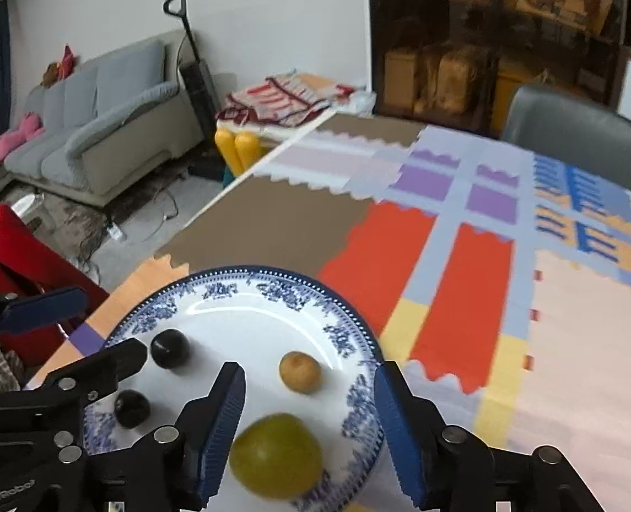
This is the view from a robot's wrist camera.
Estimate the real-world distance between pixel (553,219) and pixel (296,130). -> 95.8 centimeters
Please report the distance between the lens and pixel (140,48). -> 161.8 centimeters
Please report the distance between the lens and pixel (30,252). -> 33.7 centimeters
Tell me if pixel (553,219) is beyond 20 centimeters from the camera. (yes/no) -> yes
closest to cam between pixel (188,129) and pixel (257,346)? -> pixel (257,346)
Which has the larger distance to the camera, pixel (550,223) or pixel (296,130)? -> pixel (296,130)
